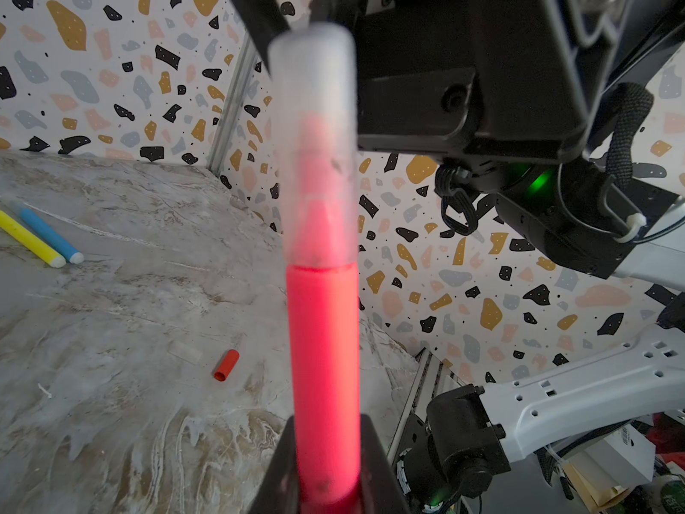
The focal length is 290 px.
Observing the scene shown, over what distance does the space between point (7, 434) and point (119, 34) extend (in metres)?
0.588

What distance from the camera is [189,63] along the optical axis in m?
0.632

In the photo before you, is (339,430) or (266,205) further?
(266,205)

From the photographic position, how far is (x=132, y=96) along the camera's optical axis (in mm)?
578

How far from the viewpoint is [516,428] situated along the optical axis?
0.977 ft

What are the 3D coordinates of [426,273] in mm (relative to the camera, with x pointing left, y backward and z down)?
(-187, -655, 38)

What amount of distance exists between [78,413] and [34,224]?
9.83 inches

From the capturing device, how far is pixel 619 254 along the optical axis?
0.620ft

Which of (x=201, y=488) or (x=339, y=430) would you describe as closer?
(x=339, y=430)

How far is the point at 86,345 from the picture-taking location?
0.297 metres

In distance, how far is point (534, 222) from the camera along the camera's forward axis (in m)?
0.180

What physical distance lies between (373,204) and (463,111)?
0.601 meters

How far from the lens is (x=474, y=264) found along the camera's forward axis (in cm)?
61.2

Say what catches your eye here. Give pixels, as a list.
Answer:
- frosted clear cap (312, 147)

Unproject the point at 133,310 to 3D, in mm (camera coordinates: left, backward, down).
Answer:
(265, -356, 64)

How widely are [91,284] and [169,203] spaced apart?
9.93 inches

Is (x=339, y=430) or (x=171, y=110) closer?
(x=339, y=430)

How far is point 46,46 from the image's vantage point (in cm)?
44.7
